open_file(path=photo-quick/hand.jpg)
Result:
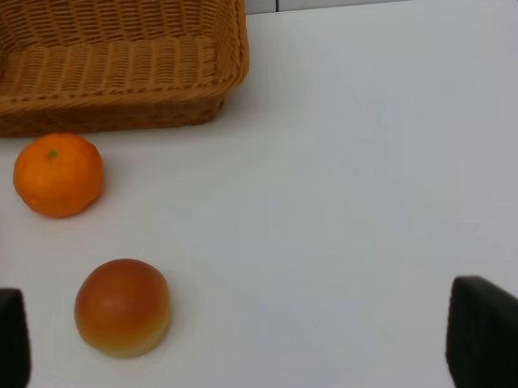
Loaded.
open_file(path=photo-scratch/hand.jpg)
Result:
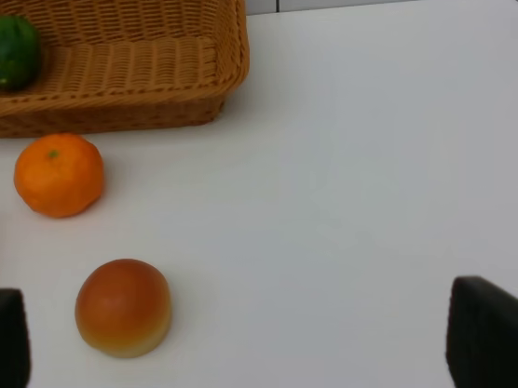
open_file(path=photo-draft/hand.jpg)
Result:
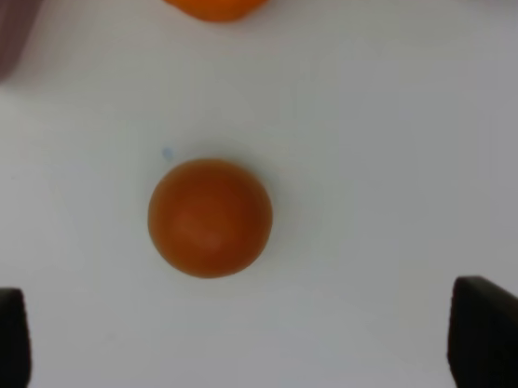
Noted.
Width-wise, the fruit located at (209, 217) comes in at 6.5 cm.
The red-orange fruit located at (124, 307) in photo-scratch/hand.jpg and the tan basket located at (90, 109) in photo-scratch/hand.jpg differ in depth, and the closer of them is the red-orange fruit.
